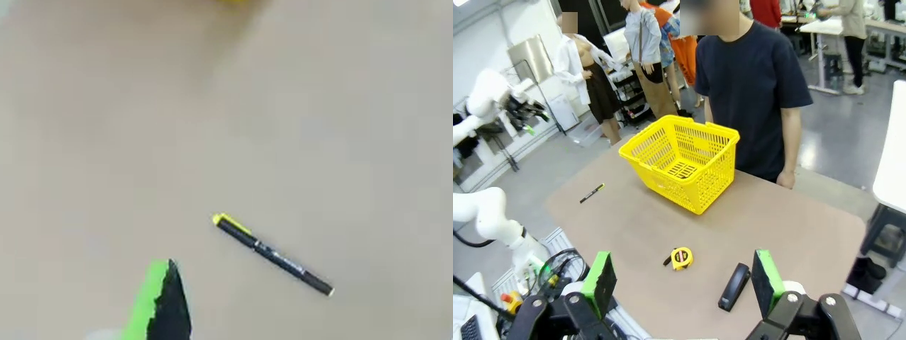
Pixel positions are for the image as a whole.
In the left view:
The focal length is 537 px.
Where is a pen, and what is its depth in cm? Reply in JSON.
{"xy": [271, 254], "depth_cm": 49.2}
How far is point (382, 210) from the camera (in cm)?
51.1
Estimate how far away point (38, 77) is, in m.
0.547
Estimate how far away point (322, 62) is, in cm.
54.8
